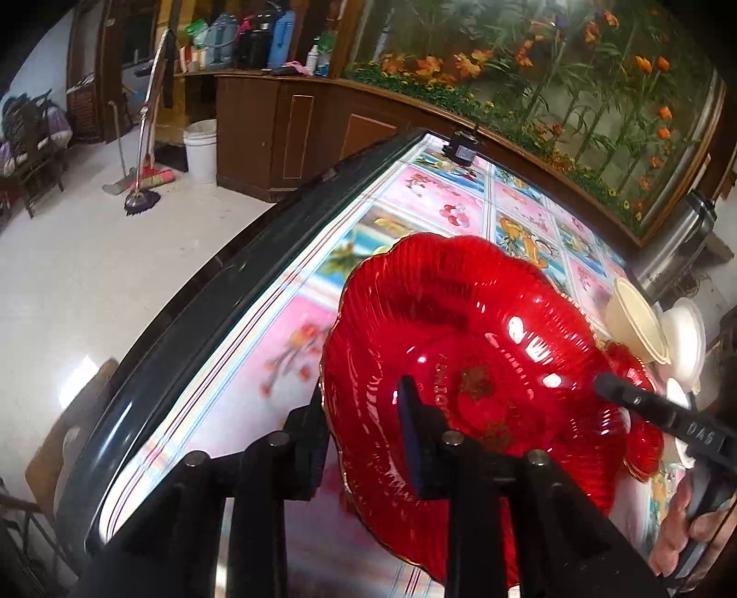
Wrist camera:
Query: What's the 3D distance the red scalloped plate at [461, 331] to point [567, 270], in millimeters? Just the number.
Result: 290
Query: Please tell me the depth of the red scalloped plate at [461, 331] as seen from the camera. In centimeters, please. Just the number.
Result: 17.8
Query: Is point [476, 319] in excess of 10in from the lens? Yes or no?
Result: No.
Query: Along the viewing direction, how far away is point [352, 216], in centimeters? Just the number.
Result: 26.6
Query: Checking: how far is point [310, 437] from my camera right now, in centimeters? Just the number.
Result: 8.1
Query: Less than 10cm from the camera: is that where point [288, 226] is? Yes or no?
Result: No.
